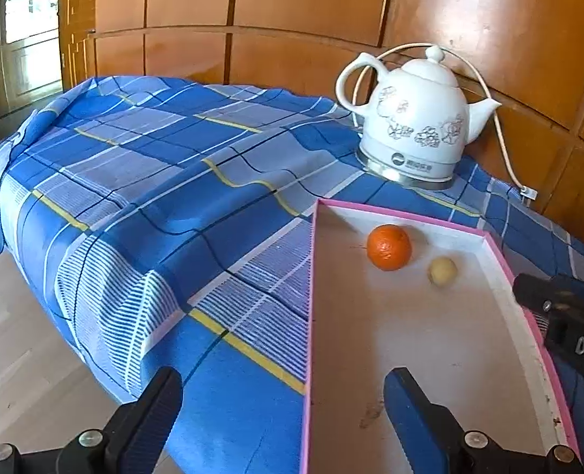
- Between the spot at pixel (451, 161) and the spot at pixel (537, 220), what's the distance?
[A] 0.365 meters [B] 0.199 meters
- B
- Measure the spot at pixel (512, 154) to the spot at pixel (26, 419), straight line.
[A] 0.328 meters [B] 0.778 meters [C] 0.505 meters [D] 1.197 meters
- D
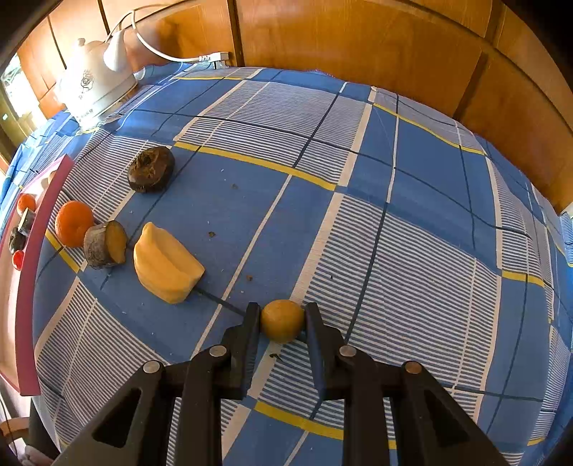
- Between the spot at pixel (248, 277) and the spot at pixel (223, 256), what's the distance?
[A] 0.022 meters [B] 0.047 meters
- A
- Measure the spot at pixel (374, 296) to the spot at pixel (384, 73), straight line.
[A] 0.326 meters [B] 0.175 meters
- A
